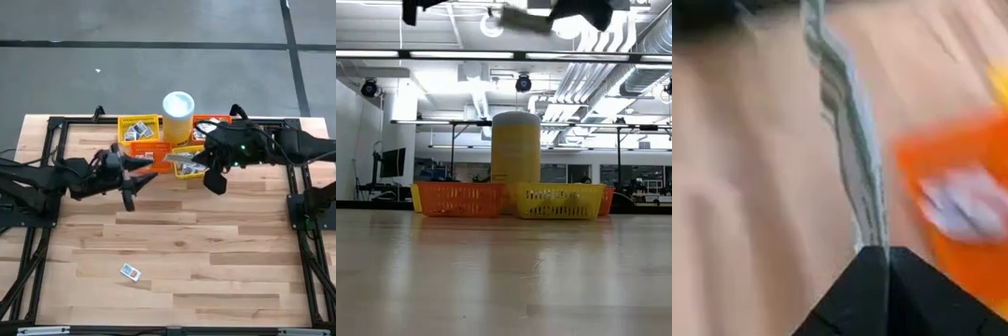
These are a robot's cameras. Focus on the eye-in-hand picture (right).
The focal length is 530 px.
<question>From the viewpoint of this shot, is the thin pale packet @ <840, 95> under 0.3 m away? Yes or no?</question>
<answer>yes</answer>
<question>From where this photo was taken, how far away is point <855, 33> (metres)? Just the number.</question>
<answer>0.60</answer>
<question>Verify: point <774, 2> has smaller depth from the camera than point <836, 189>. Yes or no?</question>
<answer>no</answer>
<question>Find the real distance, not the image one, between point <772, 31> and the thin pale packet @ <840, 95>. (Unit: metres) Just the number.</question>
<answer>0.50</answer>
